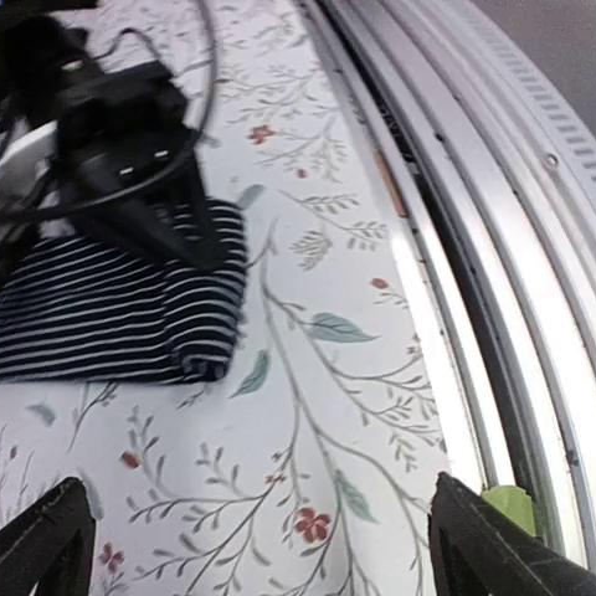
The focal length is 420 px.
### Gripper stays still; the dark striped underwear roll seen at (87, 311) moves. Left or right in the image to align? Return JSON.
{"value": "right"}

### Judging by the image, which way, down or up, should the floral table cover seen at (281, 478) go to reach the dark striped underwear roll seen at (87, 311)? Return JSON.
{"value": "up"}

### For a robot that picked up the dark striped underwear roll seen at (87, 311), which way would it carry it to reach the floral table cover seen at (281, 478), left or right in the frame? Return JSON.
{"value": "right"}

